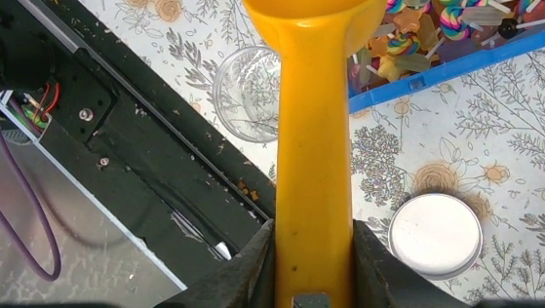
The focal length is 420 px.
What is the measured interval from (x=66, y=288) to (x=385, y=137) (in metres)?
0.429

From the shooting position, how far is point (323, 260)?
11.1cm

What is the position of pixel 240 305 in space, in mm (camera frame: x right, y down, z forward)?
(-6, 27, 75)

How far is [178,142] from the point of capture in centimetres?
46.7

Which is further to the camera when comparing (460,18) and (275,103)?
(275,103)

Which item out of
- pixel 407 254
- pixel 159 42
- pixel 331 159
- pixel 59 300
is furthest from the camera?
pixel 59 300

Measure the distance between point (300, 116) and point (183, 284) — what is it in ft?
1.352

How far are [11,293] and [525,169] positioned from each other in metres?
0.626

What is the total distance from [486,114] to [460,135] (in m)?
0.028

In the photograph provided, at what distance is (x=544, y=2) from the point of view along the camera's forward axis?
271 millimetres

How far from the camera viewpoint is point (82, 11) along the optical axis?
1.595ft

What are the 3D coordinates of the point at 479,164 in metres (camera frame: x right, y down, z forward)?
(0.188, 0.009, 0.366)

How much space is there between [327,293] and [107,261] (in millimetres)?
460

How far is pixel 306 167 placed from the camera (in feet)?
0.375

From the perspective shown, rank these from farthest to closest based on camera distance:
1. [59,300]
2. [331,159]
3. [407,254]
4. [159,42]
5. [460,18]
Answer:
[59,300] → [159,42] → [407,254] → [460,18] → [331,159]

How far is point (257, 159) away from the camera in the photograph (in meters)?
0.436

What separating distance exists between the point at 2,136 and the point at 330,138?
21.37 inches

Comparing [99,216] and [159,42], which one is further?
[99,216]

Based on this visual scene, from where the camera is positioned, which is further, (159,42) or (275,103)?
(159,42)

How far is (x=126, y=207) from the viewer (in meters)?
0.491

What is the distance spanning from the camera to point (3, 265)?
1.864 feet

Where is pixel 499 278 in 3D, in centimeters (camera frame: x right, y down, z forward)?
(21.4, 11.7, 37.0)

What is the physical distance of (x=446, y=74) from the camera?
0.870ft
